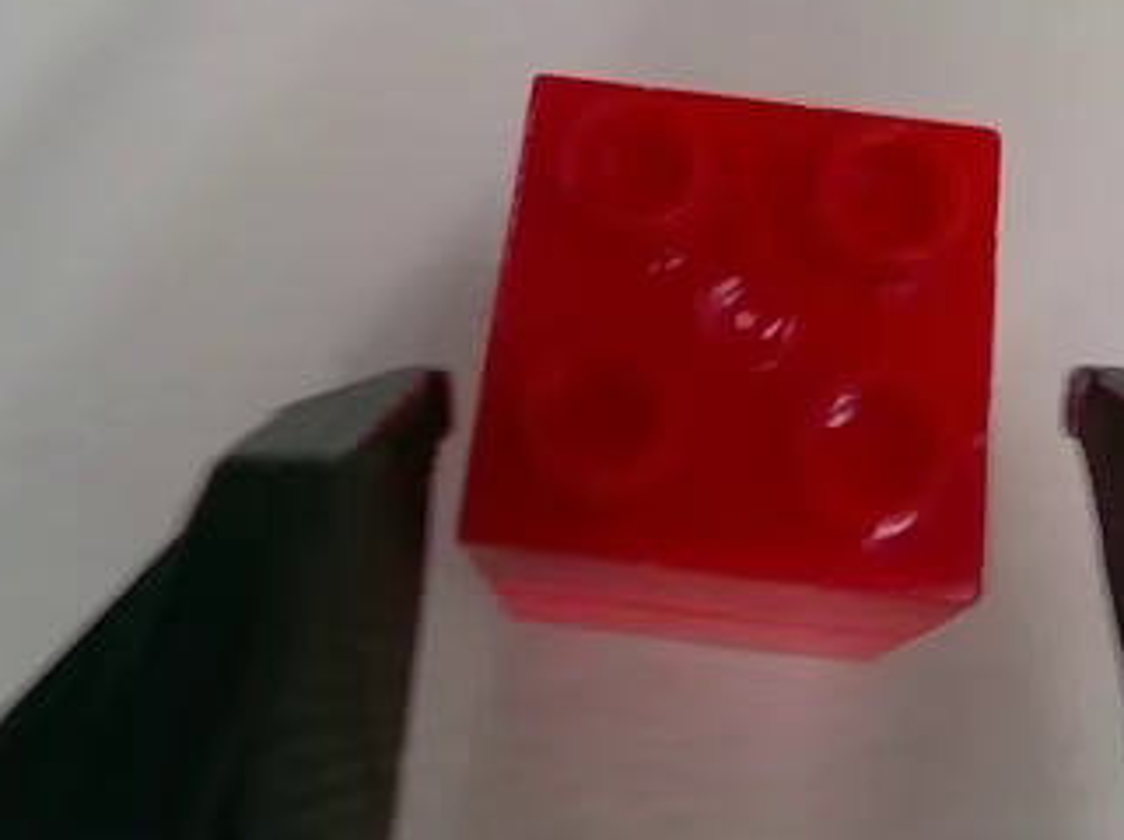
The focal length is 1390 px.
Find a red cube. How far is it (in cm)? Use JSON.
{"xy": [744, 316], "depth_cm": 9.0}
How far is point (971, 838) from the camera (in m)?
0.105
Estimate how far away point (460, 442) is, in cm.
11.6
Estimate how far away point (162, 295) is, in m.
0.122
